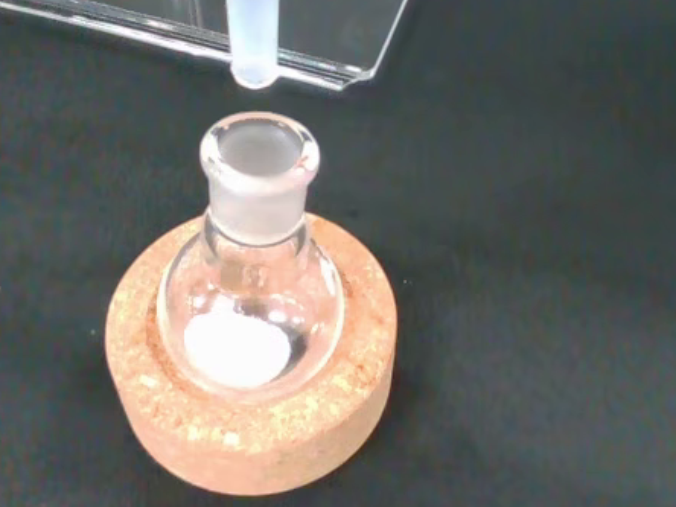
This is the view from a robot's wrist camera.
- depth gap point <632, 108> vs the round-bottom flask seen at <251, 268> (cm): 12.5
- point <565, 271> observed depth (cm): 30.7
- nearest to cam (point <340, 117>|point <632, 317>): point <632, 317>
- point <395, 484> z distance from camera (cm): 26.3
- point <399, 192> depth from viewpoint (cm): 32.6
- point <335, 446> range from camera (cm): 25.3
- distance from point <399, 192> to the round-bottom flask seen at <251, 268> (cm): 10.9
